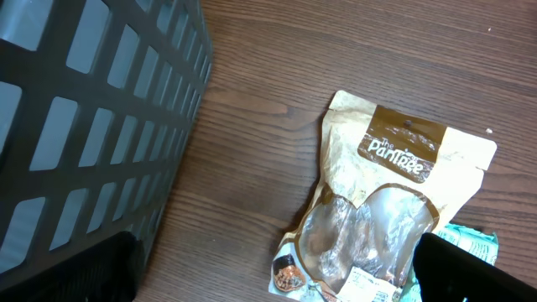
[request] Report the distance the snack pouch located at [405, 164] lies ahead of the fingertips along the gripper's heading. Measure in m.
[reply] 0.157 m
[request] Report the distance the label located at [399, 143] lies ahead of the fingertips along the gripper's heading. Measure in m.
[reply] 0.168 m
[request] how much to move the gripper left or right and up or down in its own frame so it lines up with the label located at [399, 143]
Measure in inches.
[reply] 4.9 in right; 1.4 in down
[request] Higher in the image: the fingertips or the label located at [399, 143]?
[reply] the label located at [399, 143]
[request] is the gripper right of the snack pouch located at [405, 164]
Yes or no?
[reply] no
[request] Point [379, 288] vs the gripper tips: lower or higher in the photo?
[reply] lower
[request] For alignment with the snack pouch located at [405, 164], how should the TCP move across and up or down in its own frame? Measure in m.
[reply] 0.130 m right; 0.053 m down
